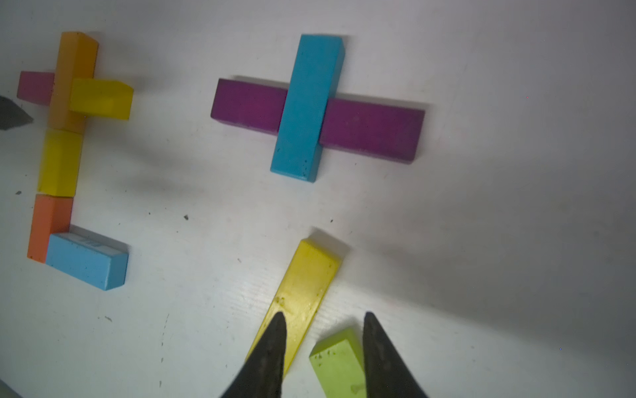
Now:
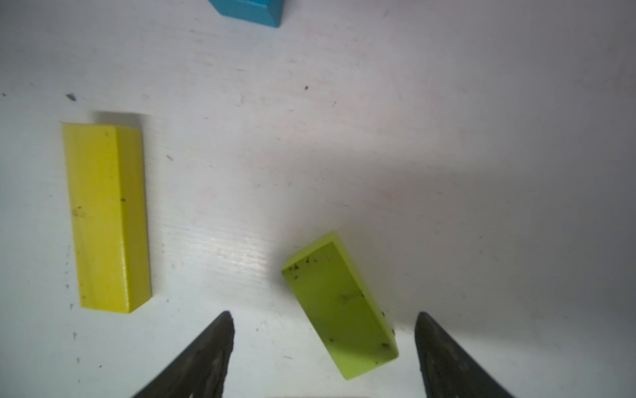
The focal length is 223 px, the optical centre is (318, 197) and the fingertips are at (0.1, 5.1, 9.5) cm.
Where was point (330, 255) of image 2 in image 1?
[345, 351]
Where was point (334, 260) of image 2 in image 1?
[348, 355]
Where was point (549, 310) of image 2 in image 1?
out of view
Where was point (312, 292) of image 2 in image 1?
[332, 379]
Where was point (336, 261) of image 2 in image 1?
[350, 356]
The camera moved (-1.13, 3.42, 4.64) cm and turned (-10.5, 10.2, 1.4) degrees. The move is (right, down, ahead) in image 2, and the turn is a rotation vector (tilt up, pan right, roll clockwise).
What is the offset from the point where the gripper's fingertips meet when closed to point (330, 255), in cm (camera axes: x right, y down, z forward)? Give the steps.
Same point in image 1: (345, 351)
Lens distortion: small, but non-square pixels can throw off triangulation
Depth by eye ~ 9.7 cm
Right of the camera ~ 0.5 cm
Down from the camera ~ 2.3 cm
From the fingertips = (right, down, depth) - fingertips = (0.5, 2.3, 9.7) - (0.1, 5.1, 9.5) = (0.4, -2.8, 0.2) cm
Between the fingers? no
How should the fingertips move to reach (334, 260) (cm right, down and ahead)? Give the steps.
Same point in image 1: (348, 355)
Lens distortion: small, but non-square pixels can throw off triangulation
Depth by eye ~ 9.7 cm
Right of the camera = (x - centre x) * depth / focal length = (334 - 318) * 9.7 / 223 = 0.7 cm
Down from the camera = (y - centre y) * depth / focal length = (260 - 197) * 9.7 / 223 = 2.7 cm
From the fingertips = (right, down, depth) - fingertips = (0.7, 2.7, 9.7) - (0.1, 5.1, 9.5) = (0.6, -2.4, 0.2) cm
Between the fingers? no
